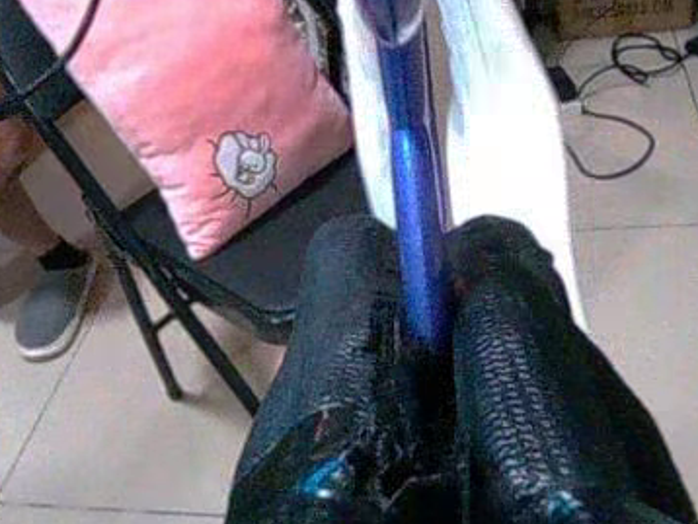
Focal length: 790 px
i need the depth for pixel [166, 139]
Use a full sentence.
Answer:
The camera is separated from pixel [166, 139] by 872 millimeters.
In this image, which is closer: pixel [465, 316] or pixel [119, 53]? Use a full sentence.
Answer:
Between pixel [465, 316] and pixel [119, 53], the one that comes first in depth is pixel [465, 316].
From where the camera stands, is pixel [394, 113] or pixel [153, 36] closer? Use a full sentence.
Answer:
Between pixel [153, 36] and pixel [394, 113], the nearer to the camera turns out to be pixel [394, 113].
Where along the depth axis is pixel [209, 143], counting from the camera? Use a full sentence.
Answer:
The depth of pixel [209, 143] is 885 millimeters.
